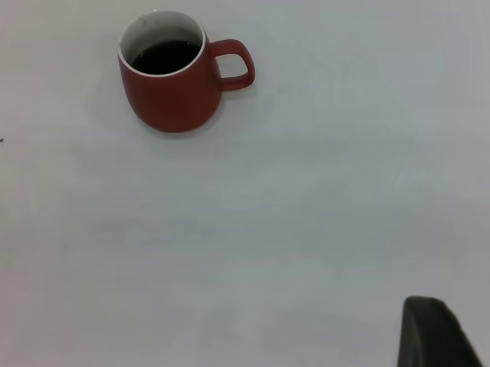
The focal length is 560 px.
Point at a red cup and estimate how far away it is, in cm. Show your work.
Position in the image: (178, 101)
Edges: (138, 18), (215, 109)
Apparent size = sqrt((215 - 138)**2 + (109 - 18)**2) = 119 px
Actual size ~ 11.1 cm
Depth = focal length * actual size / apparent size = 560 * 11.1 / 119 = 52.2 cm
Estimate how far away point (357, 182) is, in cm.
54.0
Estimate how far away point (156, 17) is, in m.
0.54
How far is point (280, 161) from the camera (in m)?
0.55
